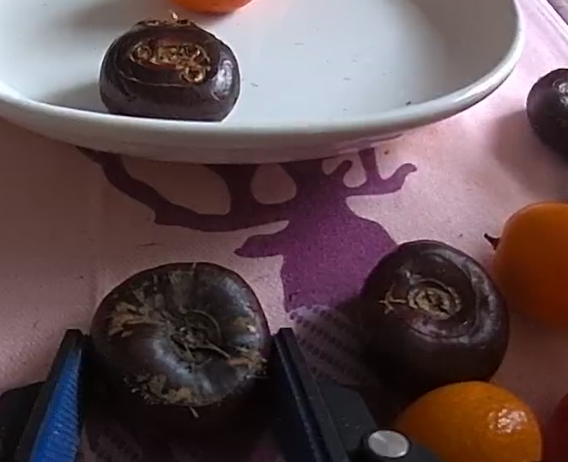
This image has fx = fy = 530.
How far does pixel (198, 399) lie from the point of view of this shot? The camera is 10.4 centimeters from pixel (198, 399).
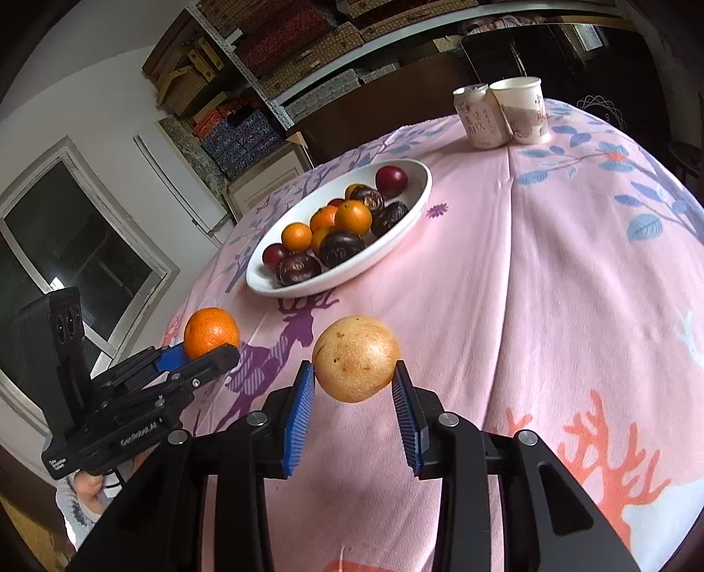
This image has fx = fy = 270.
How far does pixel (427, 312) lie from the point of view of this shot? The camera is 19.3 centimeters from pixel (427, 312).
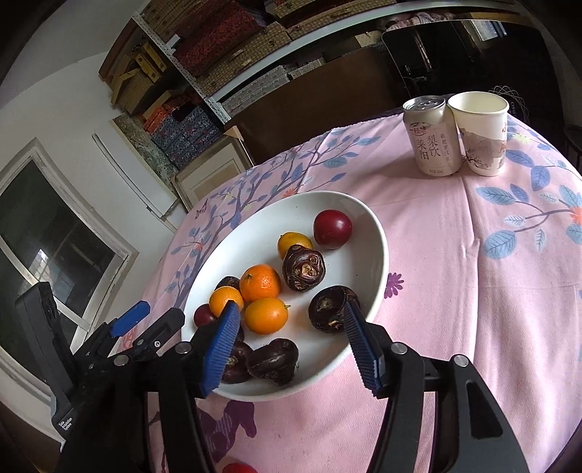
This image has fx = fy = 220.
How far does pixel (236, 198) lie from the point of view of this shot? The camera is 50.7 centimeters from pixel (236, 198).
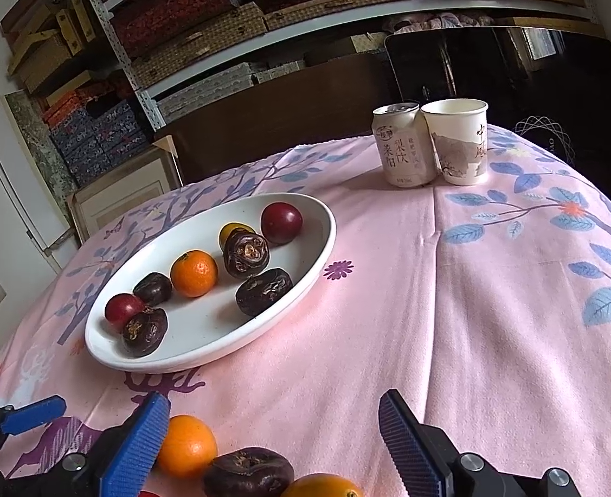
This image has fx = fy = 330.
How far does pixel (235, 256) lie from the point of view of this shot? The camera is 28.2 centimeters from pixel (235, 256).
